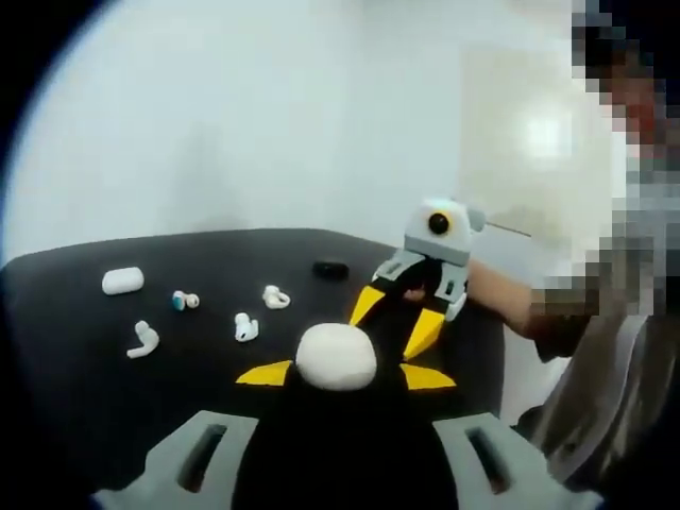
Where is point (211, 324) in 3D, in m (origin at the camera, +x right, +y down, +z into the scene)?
(-0.115, 0.053, 0.162)

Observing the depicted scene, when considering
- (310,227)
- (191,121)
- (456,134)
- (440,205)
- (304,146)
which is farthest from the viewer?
(310,227)

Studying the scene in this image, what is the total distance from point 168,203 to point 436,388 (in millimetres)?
639

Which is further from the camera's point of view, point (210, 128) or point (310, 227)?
point (310, 227)

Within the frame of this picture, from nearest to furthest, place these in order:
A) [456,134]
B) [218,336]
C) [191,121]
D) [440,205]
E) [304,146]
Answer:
[218,336] < [440,205] < [191,121] < [456,134] < [304,146]

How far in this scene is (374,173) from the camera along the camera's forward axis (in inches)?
30.15

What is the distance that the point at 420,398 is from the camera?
0.235ft

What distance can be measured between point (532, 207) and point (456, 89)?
18.11 inches

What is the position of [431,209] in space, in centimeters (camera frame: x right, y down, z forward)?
(8.9, -5.5, 21.8)

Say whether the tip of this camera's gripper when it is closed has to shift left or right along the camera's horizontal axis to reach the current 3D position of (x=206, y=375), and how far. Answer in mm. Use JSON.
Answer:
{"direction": "left", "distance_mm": 85}

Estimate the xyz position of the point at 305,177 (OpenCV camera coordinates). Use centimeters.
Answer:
(-15.6, -31.9, 79.8)

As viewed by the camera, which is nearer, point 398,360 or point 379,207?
point 398,360

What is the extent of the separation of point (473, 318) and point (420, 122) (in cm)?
66.6

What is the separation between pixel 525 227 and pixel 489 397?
59.9cm

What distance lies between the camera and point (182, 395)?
8.5 cm

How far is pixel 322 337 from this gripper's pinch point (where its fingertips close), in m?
0.017

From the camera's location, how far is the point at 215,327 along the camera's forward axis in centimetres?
15.9

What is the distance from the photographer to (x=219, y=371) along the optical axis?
4.54 inches

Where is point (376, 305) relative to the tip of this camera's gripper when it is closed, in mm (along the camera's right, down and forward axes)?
(28, -13, 66)

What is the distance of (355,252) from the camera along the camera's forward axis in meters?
0.554

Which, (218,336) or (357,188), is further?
(357,188)

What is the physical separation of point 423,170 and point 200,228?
70.6cm

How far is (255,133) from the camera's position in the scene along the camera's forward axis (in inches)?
22.64

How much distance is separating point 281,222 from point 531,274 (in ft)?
2.785

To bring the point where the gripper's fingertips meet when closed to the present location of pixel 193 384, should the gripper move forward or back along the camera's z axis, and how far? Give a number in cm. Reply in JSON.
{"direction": "back", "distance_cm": 2.7}

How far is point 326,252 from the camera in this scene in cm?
50.3

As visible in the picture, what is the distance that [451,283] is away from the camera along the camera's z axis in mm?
207
